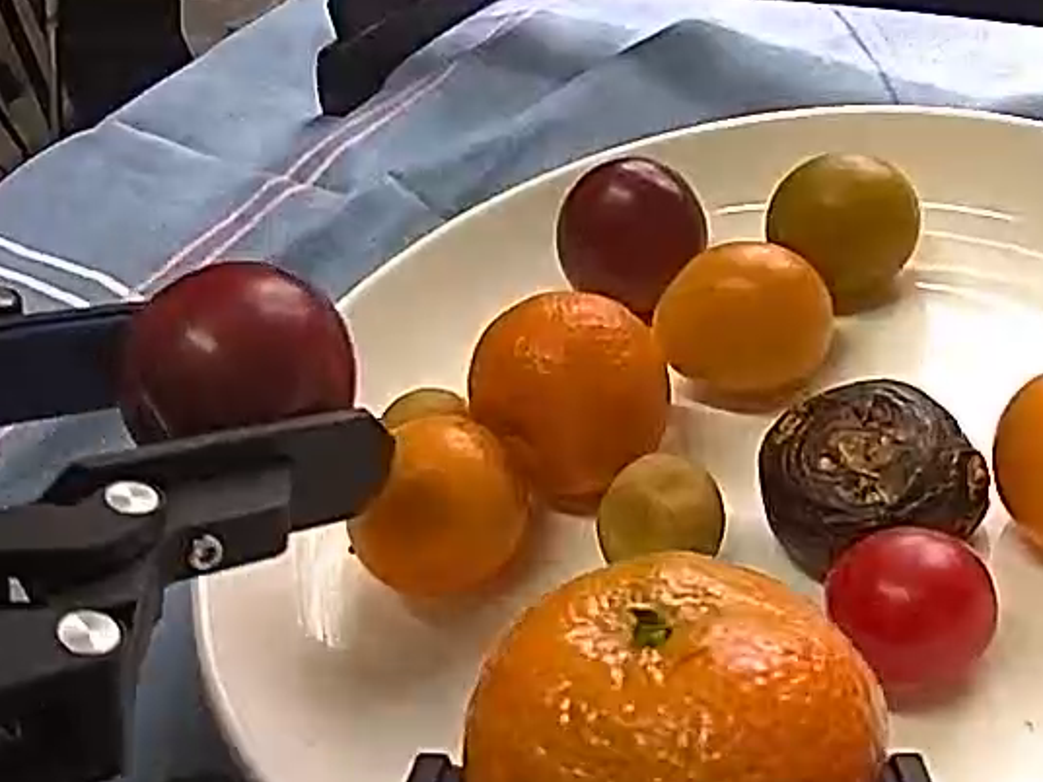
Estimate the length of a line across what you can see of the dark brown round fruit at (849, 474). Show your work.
Actual size: about 4.3 cm
Opposite edges: (761, 499), (971, 441)
Size in pixels = sqrt((971 - 761)^2 + (499 - 441)^2) = 218 px
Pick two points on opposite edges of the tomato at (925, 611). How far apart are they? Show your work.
Actual size: about 2.9 cm
Opposite edges: (866, 538), (970, 668)
Size in pixels = sqrt((970 - 866)^2 + (668 - 538)^2) = 166 px
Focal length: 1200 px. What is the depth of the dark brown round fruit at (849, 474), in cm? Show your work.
Depth = focal length * actual size / size in pixels = 1200 * 4.3 / 218 = 23.7 cm
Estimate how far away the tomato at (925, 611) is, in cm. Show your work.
Depth = focal length * actual size / size in pixels = 1200 * 2.9 / 166 = 21.0 cm
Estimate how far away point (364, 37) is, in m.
0.479
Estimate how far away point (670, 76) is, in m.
0.424
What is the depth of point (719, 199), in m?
0.329
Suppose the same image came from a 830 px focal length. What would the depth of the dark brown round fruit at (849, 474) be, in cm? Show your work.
Depth = focal length * actual size / size in pixels = 830 * 4.3 / 218 = 16.4 cm
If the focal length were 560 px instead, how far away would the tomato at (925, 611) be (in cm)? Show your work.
Depth = focal length * actual size / size in pixels = 560 * 2.9 / 166 = 9.8 cm
